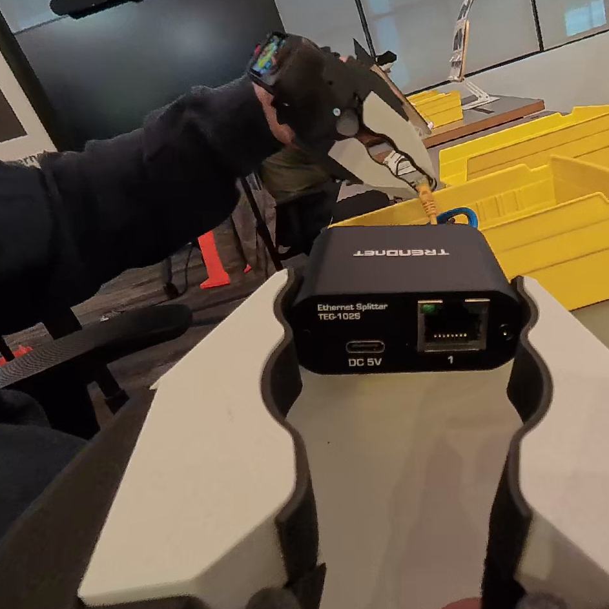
1. Which one is more in the foreground, pixel (286, 341) or pixel (431, 139)?
pixel (286, 341)
2. Could you tell me how far apart pixel (286, 341) and pixel (340, 464) really are?
28.8 centimetres
3. How much distance separates the camera from pixel (454, 304)?
11.4 centimetres
4. Estimate the extra distance from the camera to pixel (261, 142) compared with pixel (340, 464).
17.8 centimetres
5. camera to pixel (415, 11) distance pls
472.6 centimetres
6. Distance between pixel (415, 11) and pixel (119, 113) please
274.5 centimetres
7. What's the depth to pixel (119, 113)?
388.2 centimetres
